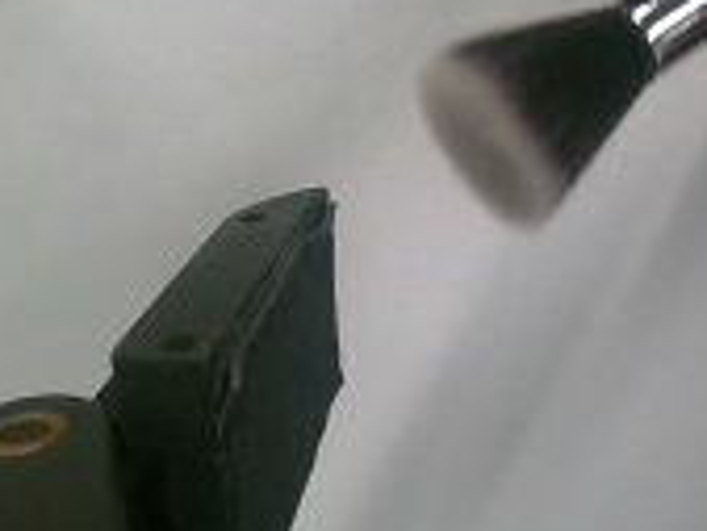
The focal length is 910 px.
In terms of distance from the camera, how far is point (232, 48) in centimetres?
22.4

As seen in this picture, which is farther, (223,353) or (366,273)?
(366,273)

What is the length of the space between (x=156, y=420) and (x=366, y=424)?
12.5 centimetres

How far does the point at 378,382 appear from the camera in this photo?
0.201 m

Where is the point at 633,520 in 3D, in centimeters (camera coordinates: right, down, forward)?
(6.3, 5.7, 19.7)

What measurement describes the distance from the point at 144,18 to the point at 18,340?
8.0 centimetres

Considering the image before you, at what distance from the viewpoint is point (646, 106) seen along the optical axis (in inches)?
9.22

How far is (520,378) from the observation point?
20.5 cm

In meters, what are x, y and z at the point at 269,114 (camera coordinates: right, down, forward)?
(-0.019, -0.035, 0.219)

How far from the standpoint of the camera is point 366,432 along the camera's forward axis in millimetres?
197

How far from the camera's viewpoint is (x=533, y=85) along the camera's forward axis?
0.116 m

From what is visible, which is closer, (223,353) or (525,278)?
(223,353)

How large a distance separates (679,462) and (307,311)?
0.138m

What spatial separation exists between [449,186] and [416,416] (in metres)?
0.056

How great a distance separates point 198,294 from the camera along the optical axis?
0.280 ft

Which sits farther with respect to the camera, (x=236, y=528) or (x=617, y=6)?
(x=617, y=6)

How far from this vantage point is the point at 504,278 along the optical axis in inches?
8.37

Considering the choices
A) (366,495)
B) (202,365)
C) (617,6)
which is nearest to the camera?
(202,365)

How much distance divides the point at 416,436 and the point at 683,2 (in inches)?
4.30

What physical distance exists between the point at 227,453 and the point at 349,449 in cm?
12.2

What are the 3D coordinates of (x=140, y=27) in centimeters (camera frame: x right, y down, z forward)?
(-4.9, -5.6, 22.3)

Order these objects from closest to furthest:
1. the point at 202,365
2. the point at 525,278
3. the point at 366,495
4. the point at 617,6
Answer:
the point at 202,365 < the point at 617,6 < the point at 366,495 < the point at 525,278

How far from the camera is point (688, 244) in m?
0.222
